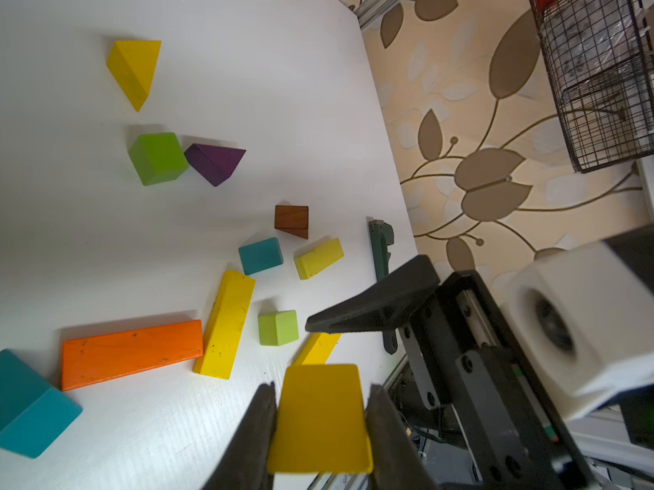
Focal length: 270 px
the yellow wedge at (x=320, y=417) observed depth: 8.2 centimetres.
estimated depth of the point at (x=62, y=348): 17.6 centimetres.
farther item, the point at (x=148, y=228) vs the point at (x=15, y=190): The point at (x=148, y=228).
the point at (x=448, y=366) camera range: 16.2 centimetres.
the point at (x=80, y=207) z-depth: 19.7 centimetres.
